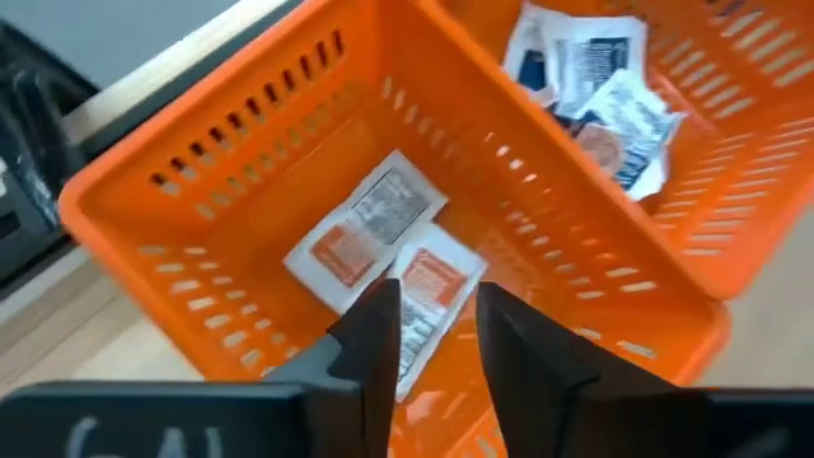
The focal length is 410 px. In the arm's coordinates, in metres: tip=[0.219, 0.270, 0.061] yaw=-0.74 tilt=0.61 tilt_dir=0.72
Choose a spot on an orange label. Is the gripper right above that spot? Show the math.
Orange label: pixel (434, 281)
Where the gripper would land: (426, 315)
Gap right in the picture: about 0.003 m
Gap up in the picture: about 0.013 m
Picture right, in the arm's axes = (cos(yaw), sin(yaw)) = (cos(-0.74), sin(-0.74)) = (0.738, -0.674)
Picture up, in the arm's axes = (-sin(yaw), cos(yaw)) = (0.674, 0.738)
Move = gap right * picture right + gap up * picture up = 0.003 * (0.738, -0.674) + 0.013 * (0.674, 0.738) = (0.011, 0.008) m
Target = tip + move = (0.219, 0.270) + (0.011, 0.008) = (0.230, 0.278) m
Length of the move = sqrt(0.011^2 + 0.008^2) = 0.014 m
Lined up (within 0.02 m)? 0.014 < 0.02, so yes
